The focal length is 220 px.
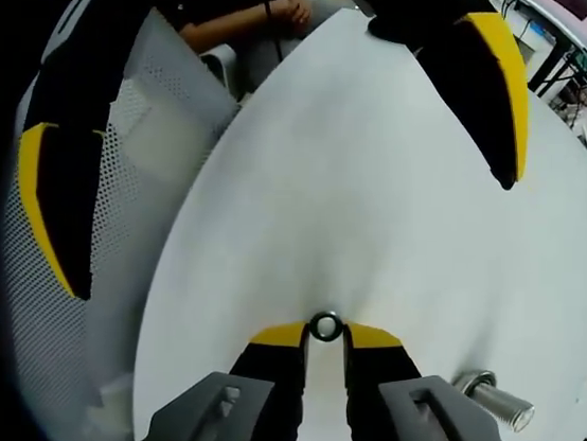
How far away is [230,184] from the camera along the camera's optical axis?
154 millimetres

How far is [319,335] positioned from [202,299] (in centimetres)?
7.7

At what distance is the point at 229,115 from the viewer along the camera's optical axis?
17.5 centimetres

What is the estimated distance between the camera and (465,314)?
0.11 meters

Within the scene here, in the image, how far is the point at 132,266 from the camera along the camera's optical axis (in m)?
0.14

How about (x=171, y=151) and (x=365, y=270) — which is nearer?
(x=365, y=270)

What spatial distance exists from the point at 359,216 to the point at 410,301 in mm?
62

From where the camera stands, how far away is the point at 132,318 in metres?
0.14

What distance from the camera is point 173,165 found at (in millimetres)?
151

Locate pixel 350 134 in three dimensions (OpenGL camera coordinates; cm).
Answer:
(4.1, 6.5, -15.5)

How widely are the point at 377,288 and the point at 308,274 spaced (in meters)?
0.04

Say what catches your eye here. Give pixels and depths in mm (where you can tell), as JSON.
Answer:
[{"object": "small metal washer", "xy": [326, 327], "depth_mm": 118}, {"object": "upright bolt", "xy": [490, 397]}]

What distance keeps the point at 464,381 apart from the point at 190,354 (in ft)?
0.61

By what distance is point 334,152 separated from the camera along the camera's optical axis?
0.497 ft

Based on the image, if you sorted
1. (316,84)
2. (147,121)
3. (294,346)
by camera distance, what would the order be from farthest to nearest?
(316,84)
(147,121)
(294,346)

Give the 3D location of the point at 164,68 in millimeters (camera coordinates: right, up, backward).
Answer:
(-93, 105, -111)

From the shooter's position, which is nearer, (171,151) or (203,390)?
(203,390)

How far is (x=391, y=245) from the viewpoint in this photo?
0.421ft
